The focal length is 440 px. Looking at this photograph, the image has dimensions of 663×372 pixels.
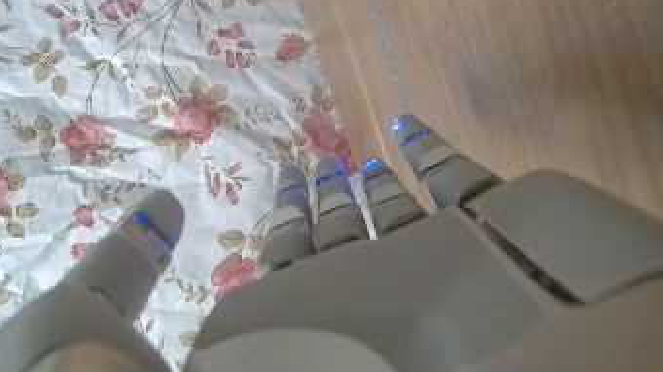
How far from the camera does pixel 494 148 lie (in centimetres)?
21.5

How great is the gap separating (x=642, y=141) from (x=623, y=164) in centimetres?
1.3

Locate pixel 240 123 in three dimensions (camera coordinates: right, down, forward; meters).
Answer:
(-0.109, -0.071, 0.522)

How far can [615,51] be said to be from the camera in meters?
0.127

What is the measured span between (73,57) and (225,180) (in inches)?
8.65

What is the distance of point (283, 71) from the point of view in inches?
21.11

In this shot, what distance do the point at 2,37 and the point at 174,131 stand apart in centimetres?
21.8

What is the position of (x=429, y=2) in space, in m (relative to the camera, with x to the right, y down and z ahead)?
(0.051, -0.088, 0.220)

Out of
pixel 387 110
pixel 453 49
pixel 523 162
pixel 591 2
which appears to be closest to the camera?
pixel 591 2

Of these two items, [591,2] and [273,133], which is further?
[273,133]

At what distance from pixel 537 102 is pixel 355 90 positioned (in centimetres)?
27.0

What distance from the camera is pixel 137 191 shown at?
500 millimetres

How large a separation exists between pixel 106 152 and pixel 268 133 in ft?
0.607

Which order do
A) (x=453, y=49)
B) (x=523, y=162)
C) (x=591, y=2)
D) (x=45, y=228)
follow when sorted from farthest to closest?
1. (x=45, y=228)
2. (x=453, y=49)
3. (x=523, y=162)
4. (x=591, y=2)

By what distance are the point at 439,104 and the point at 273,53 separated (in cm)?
32.9

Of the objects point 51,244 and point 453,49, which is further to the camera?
point 51,244

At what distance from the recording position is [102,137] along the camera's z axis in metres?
0.496

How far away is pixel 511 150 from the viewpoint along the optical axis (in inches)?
7.88

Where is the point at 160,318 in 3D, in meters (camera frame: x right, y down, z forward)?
(-0.191, 0.134, 0.505)

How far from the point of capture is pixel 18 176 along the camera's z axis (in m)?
0.477

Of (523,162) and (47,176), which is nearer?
(523,162)

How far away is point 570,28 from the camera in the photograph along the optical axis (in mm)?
139

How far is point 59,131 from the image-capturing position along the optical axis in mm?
489
